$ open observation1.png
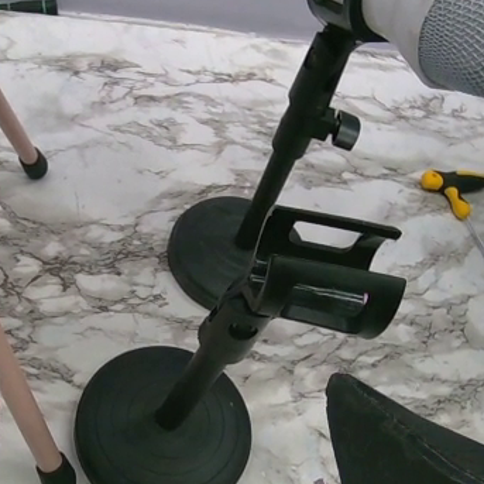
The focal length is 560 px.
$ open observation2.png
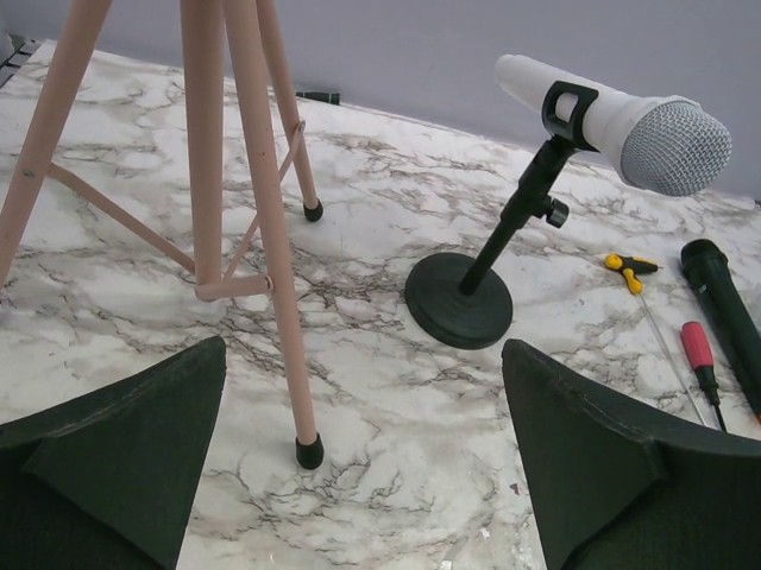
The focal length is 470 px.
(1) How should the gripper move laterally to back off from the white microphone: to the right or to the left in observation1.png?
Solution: left
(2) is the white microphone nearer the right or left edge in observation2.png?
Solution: right
